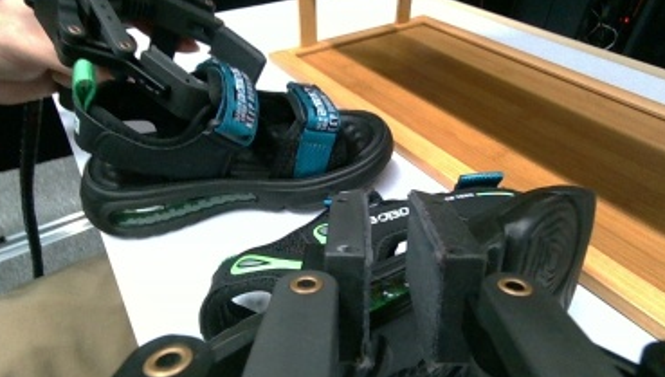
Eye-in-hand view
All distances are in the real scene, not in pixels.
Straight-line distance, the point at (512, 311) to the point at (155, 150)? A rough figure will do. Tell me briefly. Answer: Estimated: 0.19 m.
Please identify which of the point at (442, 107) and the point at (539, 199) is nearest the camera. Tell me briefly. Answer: The point at (539, 199) is nearer.
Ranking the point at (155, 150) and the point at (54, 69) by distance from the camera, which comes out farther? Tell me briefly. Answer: The point at (54, 69) is the farther one.
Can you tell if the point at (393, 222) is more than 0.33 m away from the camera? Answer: No.
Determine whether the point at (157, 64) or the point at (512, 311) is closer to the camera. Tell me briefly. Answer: That's the point at (512, 311).
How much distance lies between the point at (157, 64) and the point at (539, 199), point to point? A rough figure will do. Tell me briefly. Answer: I get 0.19 m.
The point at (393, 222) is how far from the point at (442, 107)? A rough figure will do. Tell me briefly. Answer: Around 0.22 m.
